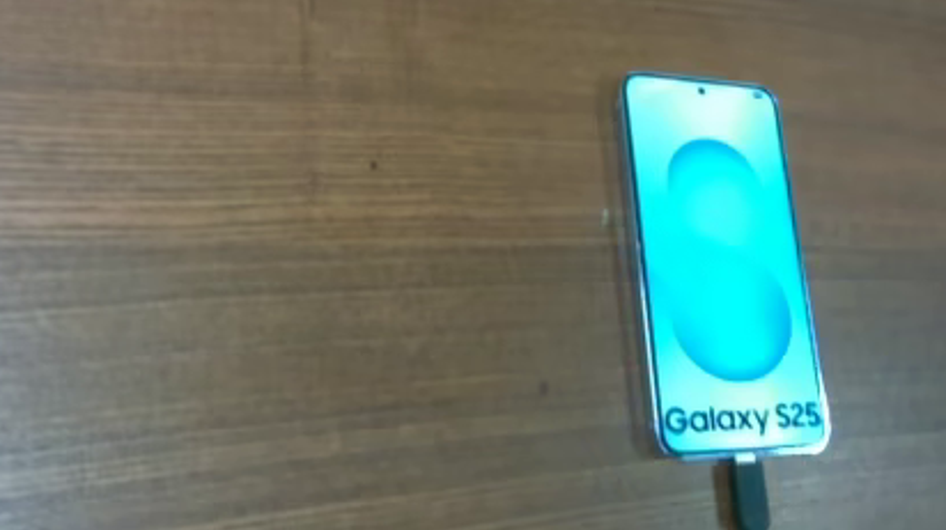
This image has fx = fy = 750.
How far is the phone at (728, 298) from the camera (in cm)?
29.1
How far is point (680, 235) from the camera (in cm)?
27.5
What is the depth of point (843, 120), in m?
0.325
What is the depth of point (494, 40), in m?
0.279
